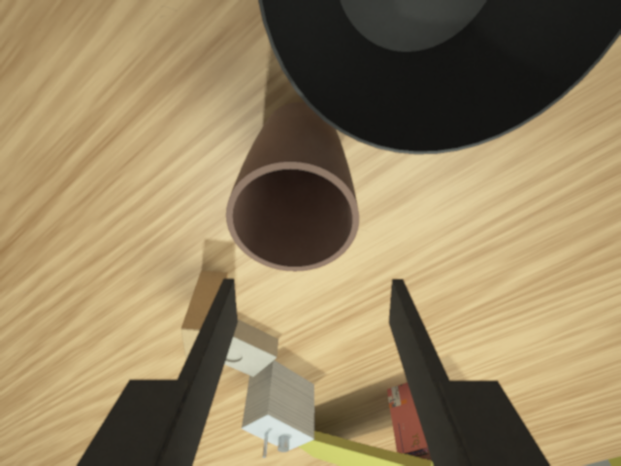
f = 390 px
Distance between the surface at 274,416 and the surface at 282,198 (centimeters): 25.7
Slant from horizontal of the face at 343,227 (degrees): 89
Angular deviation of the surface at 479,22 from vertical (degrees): 37
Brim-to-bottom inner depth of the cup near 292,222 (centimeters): 10.3
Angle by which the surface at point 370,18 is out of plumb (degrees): 90
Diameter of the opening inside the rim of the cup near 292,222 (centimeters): 6.5
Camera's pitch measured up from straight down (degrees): 37
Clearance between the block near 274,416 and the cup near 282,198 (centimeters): 24.3
